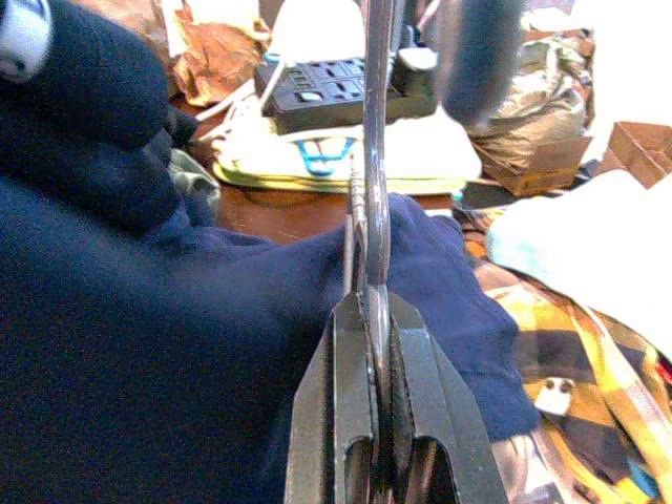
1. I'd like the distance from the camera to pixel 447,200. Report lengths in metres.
It's 0.383 m away.
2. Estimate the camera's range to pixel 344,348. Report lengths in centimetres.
7.9 cm.
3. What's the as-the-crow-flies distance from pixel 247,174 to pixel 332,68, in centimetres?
That's roughly 15.1 cm.
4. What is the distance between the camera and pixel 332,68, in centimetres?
The depth is 43.3 cm.
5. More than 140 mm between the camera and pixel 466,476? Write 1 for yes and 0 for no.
0
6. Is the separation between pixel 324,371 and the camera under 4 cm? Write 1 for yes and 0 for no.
0
